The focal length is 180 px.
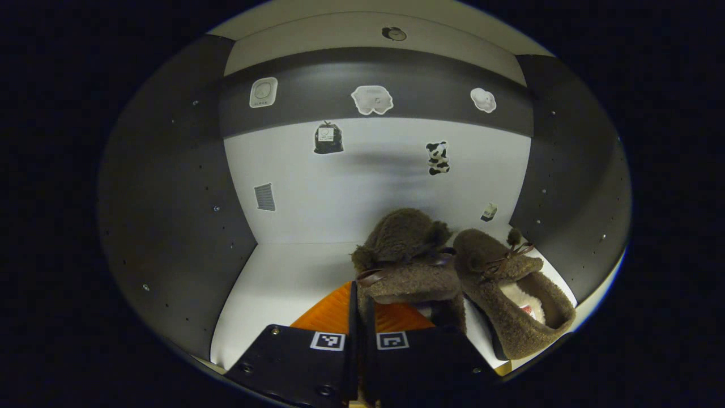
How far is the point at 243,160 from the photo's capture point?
20.6cm

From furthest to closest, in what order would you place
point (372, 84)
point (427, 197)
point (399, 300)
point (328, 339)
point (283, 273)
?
point (427, 197) > point (283, 273) > point (372, 84) > point (399, 300) > point (328, 339)

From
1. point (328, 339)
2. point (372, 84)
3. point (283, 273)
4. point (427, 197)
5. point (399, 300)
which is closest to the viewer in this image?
point (328, 339)

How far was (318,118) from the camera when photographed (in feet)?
0.615

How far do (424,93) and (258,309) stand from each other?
35.7cm

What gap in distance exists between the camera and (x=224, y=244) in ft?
0.607

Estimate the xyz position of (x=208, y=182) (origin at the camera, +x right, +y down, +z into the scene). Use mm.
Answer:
(-188, -35, 161)

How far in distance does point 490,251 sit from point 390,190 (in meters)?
0.155

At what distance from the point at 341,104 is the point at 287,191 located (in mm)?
149

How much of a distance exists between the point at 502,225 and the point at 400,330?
339 millimetres

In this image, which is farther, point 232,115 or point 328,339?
point 232,115

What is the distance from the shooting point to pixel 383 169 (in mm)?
227

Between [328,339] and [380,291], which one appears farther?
[380,291]

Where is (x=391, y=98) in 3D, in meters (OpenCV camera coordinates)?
(0.035, -0.147, 0.178)

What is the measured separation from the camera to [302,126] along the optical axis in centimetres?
19.1

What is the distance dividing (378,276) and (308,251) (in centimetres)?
17.3

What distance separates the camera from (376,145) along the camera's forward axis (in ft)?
0.689

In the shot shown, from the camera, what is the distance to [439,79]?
159mm

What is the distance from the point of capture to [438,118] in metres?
0.191

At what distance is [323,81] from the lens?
0.533 ft

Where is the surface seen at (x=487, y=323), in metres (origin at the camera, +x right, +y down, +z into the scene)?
(0.129, 0.135, 0.113)

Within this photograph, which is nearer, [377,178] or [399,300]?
[399,300]

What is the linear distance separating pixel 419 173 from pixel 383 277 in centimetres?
16.8
